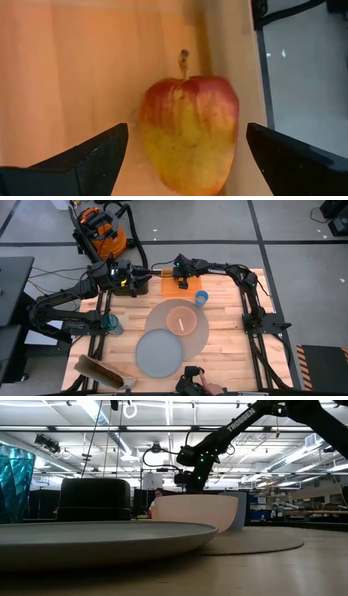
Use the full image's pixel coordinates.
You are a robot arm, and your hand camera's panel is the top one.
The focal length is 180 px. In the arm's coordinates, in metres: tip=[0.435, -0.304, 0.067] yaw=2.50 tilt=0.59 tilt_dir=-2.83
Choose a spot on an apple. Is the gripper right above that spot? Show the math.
Apple: at (190, 133)
Where the gripper would land: (189, 129)
Offset right in the image ≈ -0.002 m
Offset up in the image ≈ -0.003 m
Image right, in the arm's axes = (cos(yaw), sin(yaw)) = (cos(2.50), sin(2.50)) = (-0.801, 0.598)
Image up, in the arm's axes = (-sin(yaw), cos(yaw)) = (-0.598, -0.801)
Move = offset right × image right + offset up × image up = -0.002 × (-0.801, 0.598) + (-0.003) × (-0.598, -0.801) = (0.003, 0.001) m
New position = tip + move = (0.435, -0.304) + (0.003, 0.001) = (0.438, -0.303) m
Length of the move = √(0.003² + 0.001²) = 0.003 m
Lined up (within 0.02 m)? 0.003 < 0.02, so yes
